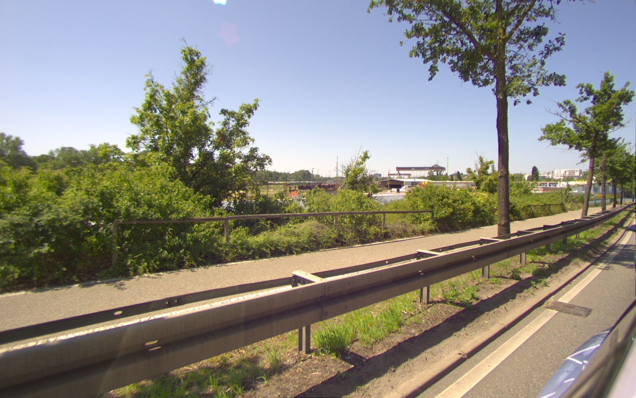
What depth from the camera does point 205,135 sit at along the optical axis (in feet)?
31.7

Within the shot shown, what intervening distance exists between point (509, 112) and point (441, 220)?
5.50 m

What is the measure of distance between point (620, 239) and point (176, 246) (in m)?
13.9

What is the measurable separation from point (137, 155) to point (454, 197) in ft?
36.9

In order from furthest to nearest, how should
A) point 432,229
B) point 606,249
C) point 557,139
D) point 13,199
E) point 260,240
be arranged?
point 557,139 → point 432,229 → point 606,249 → point 260,240 → point 13,199

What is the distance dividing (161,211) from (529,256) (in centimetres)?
760

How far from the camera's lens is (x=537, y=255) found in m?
7.20

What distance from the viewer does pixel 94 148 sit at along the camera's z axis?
8.91 m

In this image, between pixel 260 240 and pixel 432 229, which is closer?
pixel 260 240

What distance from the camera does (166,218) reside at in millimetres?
5713

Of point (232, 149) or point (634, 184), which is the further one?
point (634, 184)

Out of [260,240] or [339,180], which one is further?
[339,180]

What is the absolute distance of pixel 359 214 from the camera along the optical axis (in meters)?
9.38

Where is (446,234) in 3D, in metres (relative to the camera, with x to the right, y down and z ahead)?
(4.41, 1.27, 10.94)

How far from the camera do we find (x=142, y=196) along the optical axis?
5.71 m

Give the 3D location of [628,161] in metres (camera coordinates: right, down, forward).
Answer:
(30.62, -3.14, 32.03)

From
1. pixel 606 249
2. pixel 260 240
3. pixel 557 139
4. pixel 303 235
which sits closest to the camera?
pixel 260 240

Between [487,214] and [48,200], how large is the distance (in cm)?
1609

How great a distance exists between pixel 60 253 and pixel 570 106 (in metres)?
19.3

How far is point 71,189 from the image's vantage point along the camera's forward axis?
17.5ft

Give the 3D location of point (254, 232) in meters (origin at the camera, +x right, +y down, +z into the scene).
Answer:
(-1.47, 0.90, 8.10)

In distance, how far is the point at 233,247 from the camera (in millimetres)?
6575

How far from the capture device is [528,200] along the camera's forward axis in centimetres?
2082
